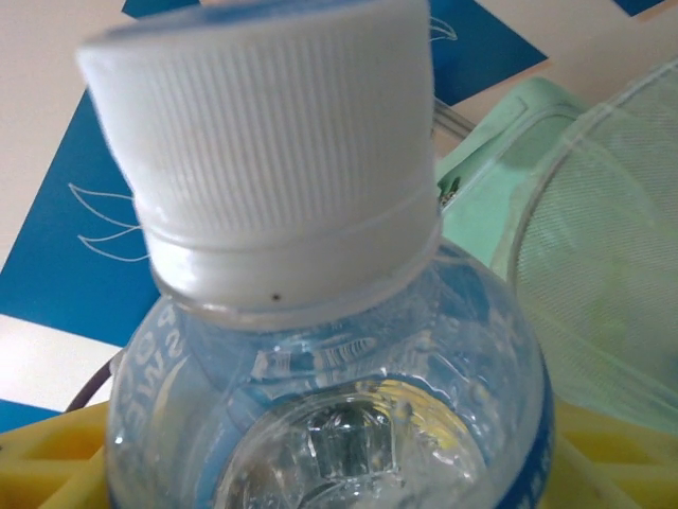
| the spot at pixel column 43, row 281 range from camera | 659 millimetres |
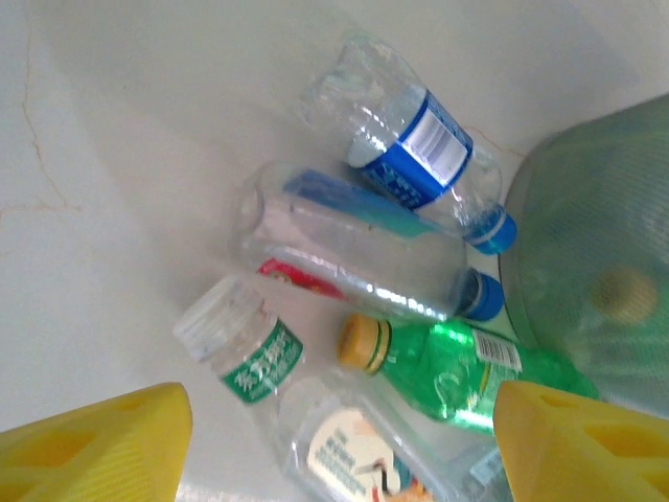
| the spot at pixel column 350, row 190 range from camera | 205 millimetres |
